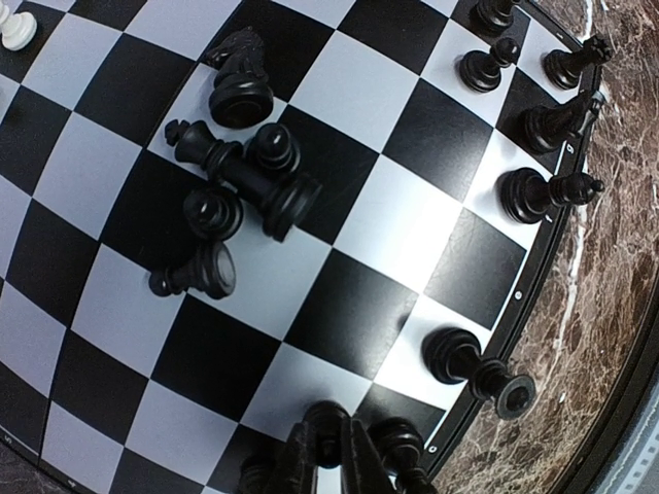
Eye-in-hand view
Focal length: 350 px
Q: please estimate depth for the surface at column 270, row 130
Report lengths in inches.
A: Somewhere near 3.0 in.
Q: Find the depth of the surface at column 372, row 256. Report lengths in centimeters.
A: That's 10.4 cm.
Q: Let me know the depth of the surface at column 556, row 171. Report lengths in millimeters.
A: It's 112 mm away.
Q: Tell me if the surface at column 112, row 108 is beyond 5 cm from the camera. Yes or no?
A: yes
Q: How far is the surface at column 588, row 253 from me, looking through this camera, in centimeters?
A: The camera is 13.5 cm from the surface at column 588, row 253.
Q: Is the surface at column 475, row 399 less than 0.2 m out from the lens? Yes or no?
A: yes
